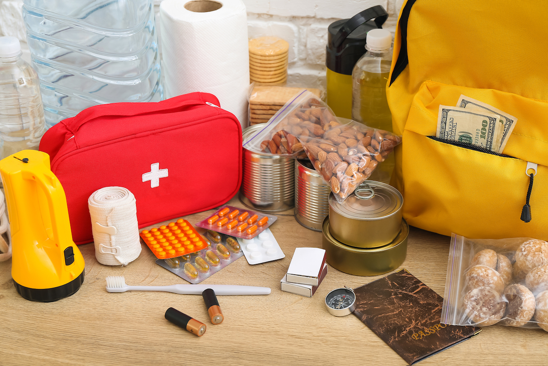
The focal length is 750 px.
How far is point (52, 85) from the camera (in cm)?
110.3
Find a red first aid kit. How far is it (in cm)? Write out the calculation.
Location: (148, 157)
Endpoints: (51, 165), (240, 150)
Span in the image = √((240 - 51)² + (165 - 150)²) = 190 px
Real span ≈ 23.6 cm
Distance from the camera = focal length × real span / span in the image = 750 × 23.6 / 190 = 93.2 cm
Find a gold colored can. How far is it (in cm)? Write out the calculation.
Location: (365, 255)
Endpoints: (326, 253), (406, 253)
Span in the image = 406 - 326 = 80 px
Real span ≈ 9.5 cm
Distance from the camera = focal length × real span / span in the image = 750 × 9.5 / 80 = 89.1 cm
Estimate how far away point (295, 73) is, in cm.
118.4
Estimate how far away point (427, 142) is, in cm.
90.2
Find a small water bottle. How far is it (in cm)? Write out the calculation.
Location: (375, 91)
Endpoints: (372, 29), (378, 180)
Span in the image = √((378 - 372)² + (180 - 29)²) = 151 px
Real span ≈ 20.3 cm
Distance from the camera = focal length × real span / span in the image = 750 × 20.3 / 151 = 100.8 cm
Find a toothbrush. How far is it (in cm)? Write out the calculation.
Location: (186, 289)
Endpoints: (107, 284), (268, 292)
Span in the image = √((268 - 107)² + (292 - 284)²) = 161 px
Real span ≈ 18.6 cm
Distance from the camera = focal length × real span / span in the image = 750 × 18.6 / 161 = 86.6 cm
